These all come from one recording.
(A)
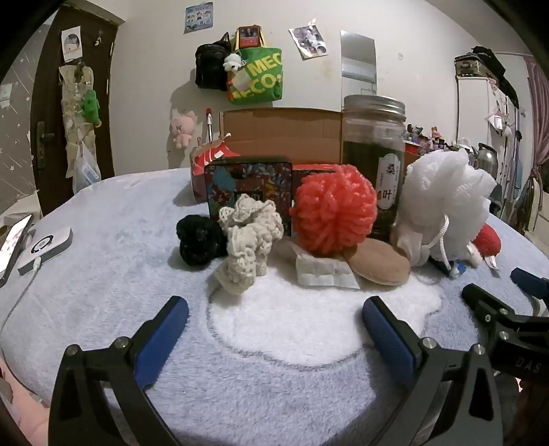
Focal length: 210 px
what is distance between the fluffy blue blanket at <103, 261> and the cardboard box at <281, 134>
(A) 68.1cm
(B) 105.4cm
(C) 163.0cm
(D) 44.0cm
D
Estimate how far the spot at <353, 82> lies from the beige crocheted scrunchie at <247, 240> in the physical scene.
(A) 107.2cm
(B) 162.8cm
B
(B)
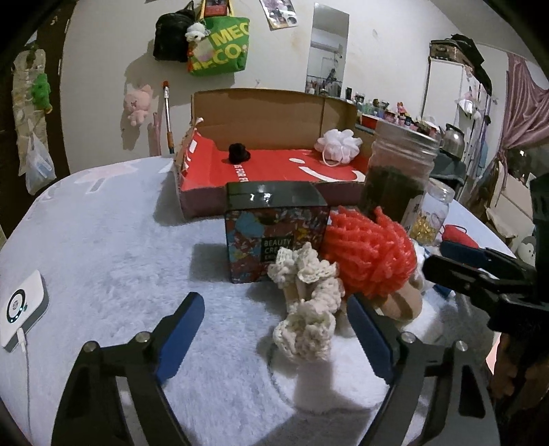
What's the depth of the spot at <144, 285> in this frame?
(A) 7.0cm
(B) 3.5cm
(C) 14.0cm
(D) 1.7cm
C
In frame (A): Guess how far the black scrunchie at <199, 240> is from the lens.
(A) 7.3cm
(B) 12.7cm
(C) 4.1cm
B
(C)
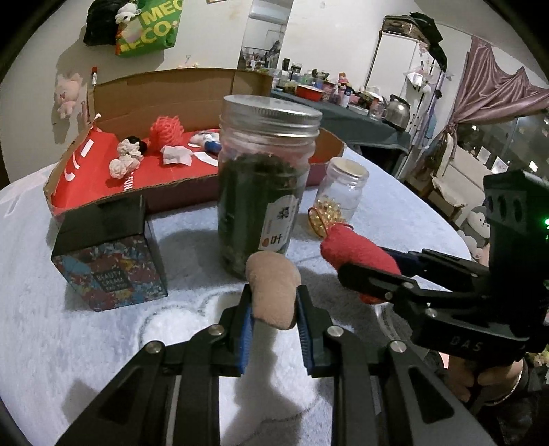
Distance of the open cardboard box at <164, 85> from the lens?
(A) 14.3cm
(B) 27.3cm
B
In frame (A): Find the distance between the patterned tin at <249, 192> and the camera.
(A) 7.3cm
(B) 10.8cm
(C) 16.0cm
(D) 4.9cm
C
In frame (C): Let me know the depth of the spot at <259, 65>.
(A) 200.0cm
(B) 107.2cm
B
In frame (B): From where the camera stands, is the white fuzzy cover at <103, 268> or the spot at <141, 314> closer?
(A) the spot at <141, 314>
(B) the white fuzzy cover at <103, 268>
A
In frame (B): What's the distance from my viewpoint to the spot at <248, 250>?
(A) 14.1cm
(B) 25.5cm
A
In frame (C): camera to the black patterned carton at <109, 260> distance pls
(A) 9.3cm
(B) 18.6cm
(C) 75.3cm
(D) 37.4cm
A
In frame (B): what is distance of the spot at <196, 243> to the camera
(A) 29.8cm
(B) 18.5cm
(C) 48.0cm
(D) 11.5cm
B
